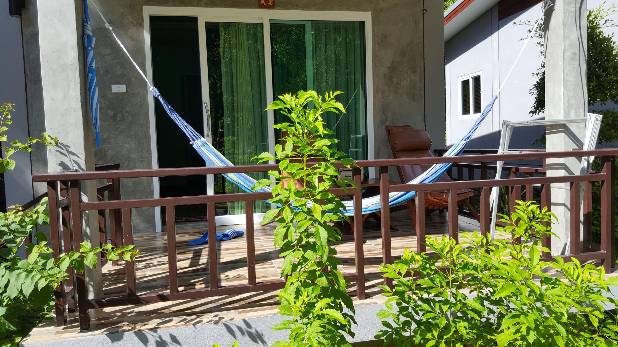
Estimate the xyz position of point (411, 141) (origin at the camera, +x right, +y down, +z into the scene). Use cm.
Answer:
(111, -35, 482)

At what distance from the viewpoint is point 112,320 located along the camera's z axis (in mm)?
2342

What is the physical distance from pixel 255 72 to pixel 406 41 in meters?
1.88

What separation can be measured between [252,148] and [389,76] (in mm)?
1860

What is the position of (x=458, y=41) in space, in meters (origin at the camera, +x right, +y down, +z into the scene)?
(3.48, -3.07, 10.37)

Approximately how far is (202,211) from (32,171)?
2279 mm

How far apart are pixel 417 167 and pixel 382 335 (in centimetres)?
312

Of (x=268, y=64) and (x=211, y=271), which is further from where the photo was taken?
(x=268, y=64)

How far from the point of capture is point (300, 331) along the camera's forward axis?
1.42m

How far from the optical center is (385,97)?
212 inches

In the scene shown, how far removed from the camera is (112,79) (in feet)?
15.4

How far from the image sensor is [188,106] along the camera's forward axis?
25.5 ft

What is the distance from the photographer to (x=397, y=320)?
1.73 metres

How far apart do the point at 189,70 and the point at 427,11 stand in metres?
4.22

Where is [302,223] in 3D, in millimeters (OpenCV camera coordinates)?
(-25, 181, 1600)

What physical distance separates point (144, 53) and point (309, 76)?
5.98 feet

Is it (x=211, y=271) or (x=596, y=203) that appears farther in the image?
(x=596, y=203)

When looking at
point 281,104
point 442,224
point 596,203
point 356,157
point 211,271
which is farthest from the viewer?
point 356,157

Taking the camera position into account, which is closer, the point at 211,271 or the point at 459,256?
the point at 459,256

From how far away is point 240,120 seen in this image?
5043mm

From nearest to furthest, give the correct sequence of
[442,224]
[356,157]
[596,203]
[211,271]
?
1. [211,271]
2. [596,203]
3. [442,224]
4. [356,157]

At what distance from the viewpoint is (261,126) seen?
509cm

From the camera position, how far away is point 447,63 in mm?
10953
